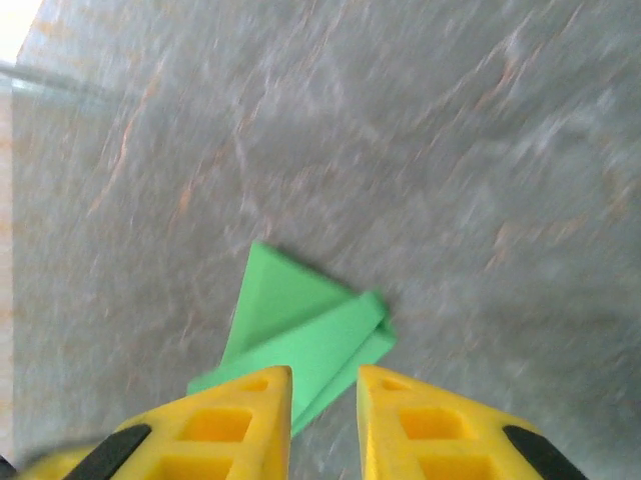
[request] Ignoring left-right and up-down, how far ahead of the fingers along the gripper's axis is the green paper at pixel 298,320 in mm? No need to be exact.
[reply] 66 mm
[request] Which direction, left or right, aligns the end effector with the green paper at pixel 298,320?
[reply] Left
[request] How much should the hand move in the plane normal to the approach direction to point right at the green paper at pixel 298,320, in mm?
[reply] Left: 11 mm / down: 33 mm
